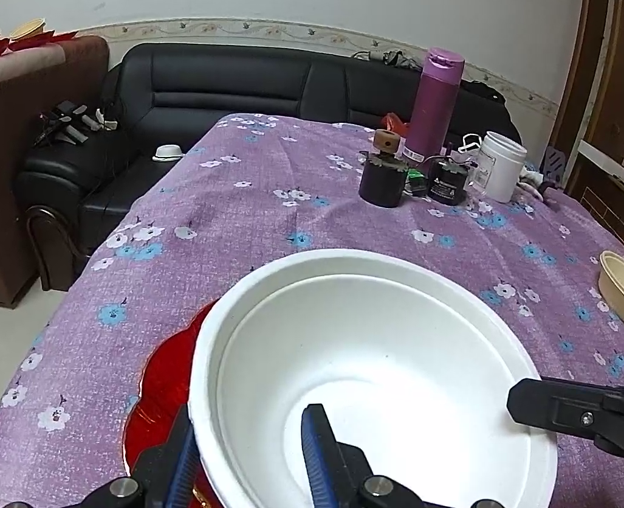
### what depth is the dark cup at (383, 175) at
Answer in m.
The depth is 0.467 m.

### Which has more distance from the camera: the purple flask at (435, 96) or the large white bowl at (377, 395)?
My answer is the purple flask.

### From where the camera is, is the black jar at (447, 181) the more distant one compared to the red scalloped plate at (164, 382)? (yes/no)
Yes.

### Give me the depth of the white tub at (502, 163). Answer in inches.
I'd say 22.9 in.

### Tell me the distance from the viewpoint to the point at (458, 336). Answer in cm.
About 17.6 cm.

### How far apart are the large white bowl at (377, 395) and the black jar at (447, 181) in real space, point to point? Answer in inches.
Approximately 17.2 in.

